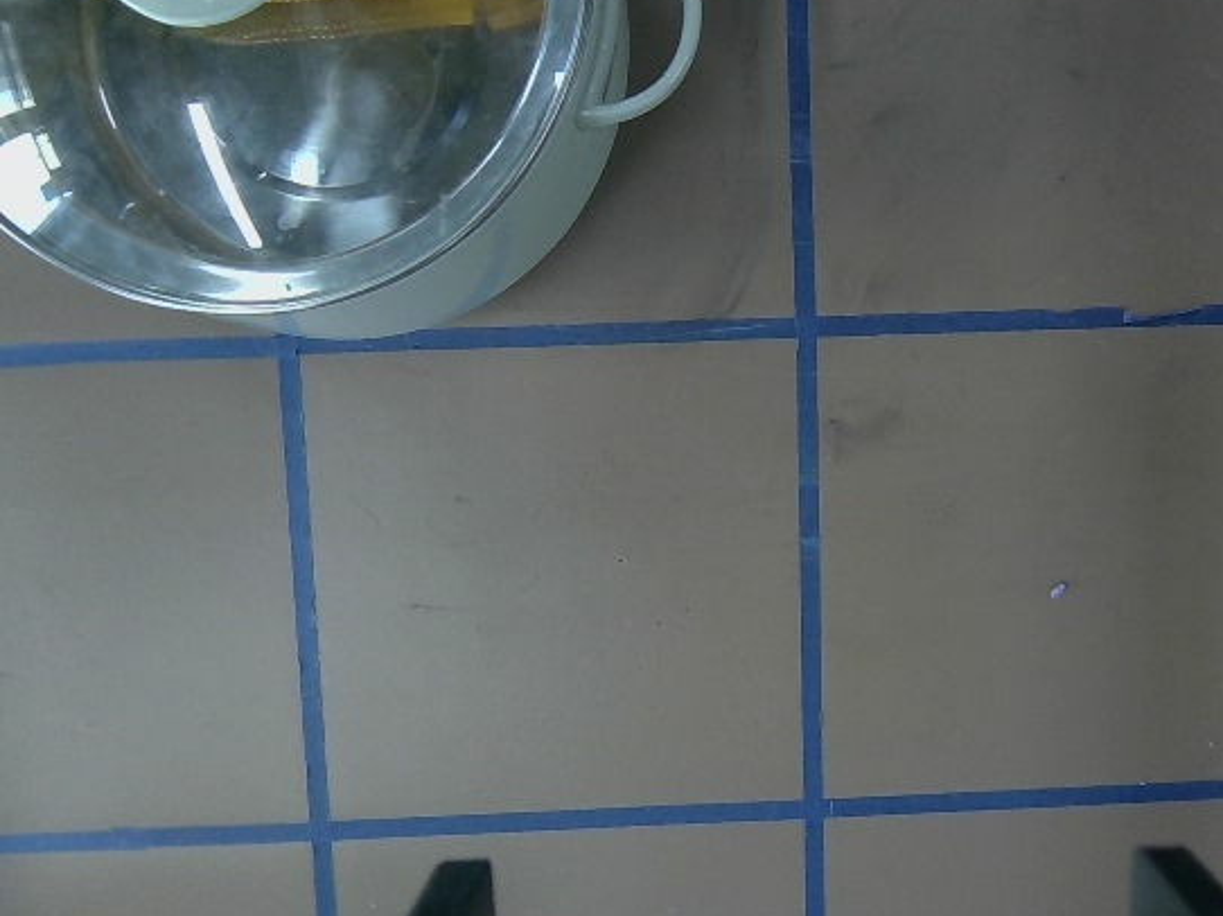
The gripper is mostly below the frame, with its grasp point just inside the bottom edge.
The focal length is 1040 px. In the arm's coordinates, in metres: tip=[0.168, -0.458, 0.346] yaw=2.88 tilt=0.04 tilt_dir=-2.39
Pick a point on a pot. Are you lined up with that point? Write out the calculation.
Pot: at (328, 168)
Spot straight below the gripper: (739, 568)
Gap right in the image: about -0.168 m
Gap up in the image: about 0.180 m
Image right, in the arm's axes = (cos(yaw), sin(yaw)) = (cos(2.88), sin(2.88)) = (-0.966, 0.259)
Image up, in the arm's axes = (-sin(yaw), cos(yaw)) = (-0.259, -0.966)
Move = gap right * image right + gap up * image up = -0.168 * (-0.966, 0.259) + 0.180 * (-0.259, -0.966) = (0.116, -0.217) m
Target = tip + move = (0.168, -0.458) + (0.116, -0.217) = (0.284, -0.675) m
Distance to move = sqrt(0.116^2 + (-0.217)^2) = 0.246 m
Lined up (within 0.02 m)? 0.246 >= 0.02, so no
